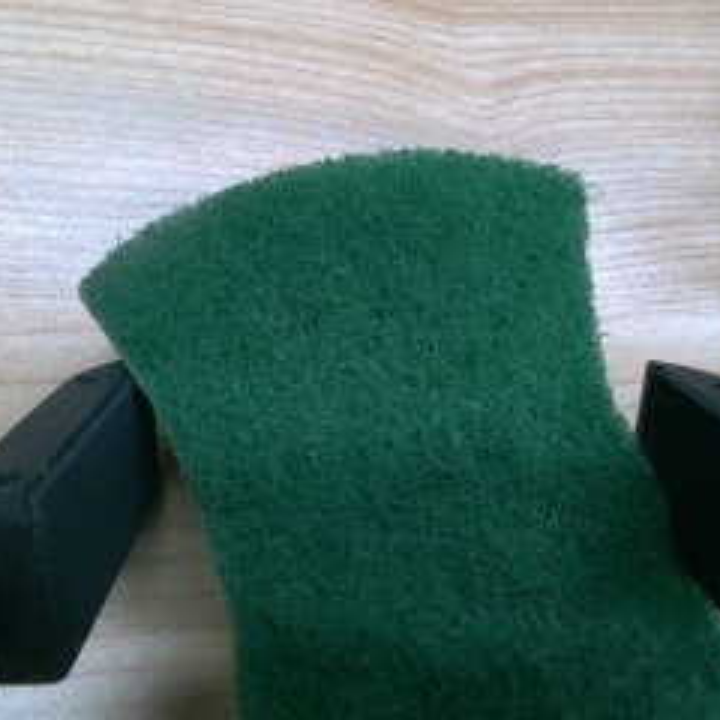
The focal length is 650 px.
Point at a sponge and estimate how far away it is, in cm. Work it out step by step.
Position in the image: (343, 313)
Opposite edges: (218, 561), (614, 411)
Apparent size = √((614 − 218)² + (561 − 411)²) = 423 px
True size ≈ 5.4 cm
Depth = focal length × true size / apparent size = 650 × 5.4 / 423 = 8.3 cm
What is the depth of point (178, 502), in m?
0.094
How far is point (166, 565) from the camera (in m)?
0.105
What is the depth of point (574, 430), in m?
0.082
